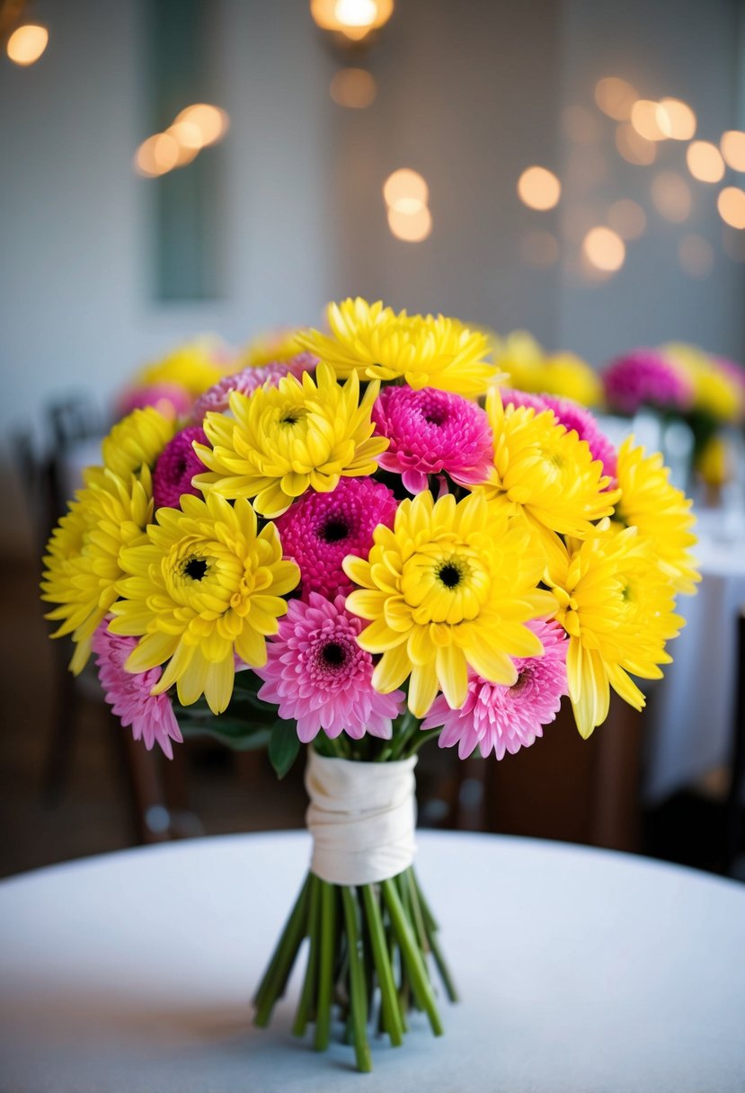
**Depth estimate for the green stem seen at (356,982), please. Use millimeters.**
831 millimeters

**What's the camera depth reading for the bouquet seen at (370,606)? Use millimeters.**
729 millimeters

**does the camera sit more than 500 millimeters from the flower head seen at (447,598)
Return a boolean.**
true

